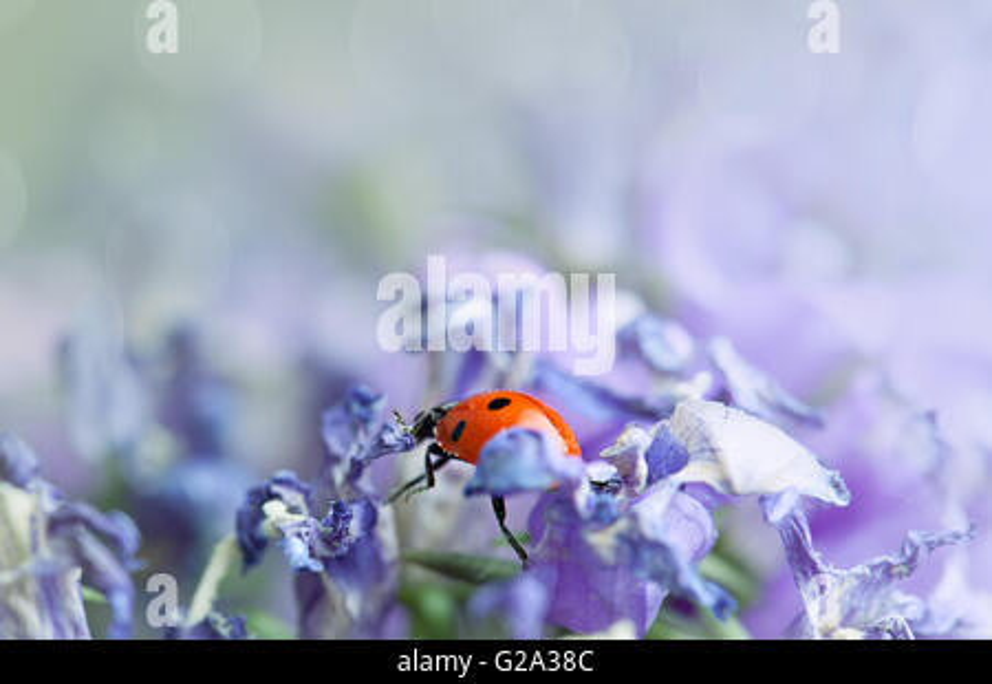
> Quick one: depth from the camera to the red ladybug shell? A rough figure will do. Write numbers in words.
Eighty-six millimetres
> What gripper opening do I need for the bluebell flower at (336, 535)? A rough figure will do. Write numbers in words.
Seven millimetres
